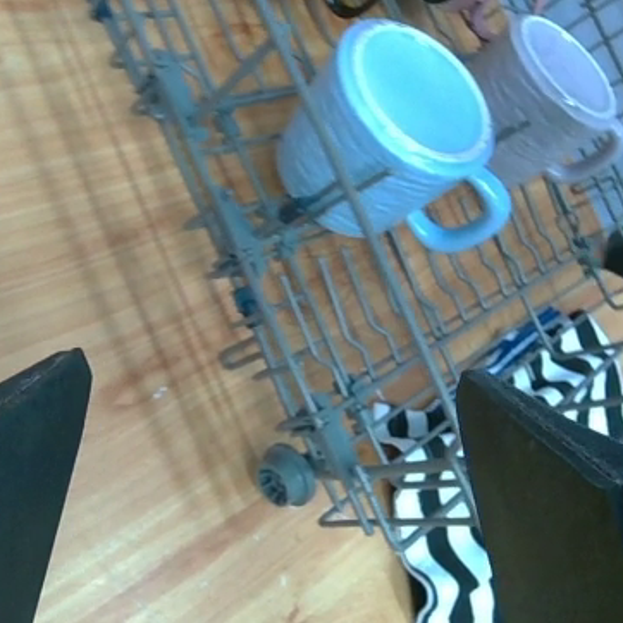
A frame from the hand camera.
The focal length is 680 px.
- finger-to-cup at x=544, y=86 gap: 36.3 centimeters
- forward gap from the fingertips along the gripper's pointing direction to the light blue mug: 21.6 centimeters
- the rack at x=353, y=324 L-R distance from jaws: right by 5.0 centimeters
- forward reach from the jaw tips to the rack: 19.6 centimeters
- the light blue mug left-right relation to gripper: right
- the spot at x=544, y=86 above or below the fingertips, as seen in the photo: above
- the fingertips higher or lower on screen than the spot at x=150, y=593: higher
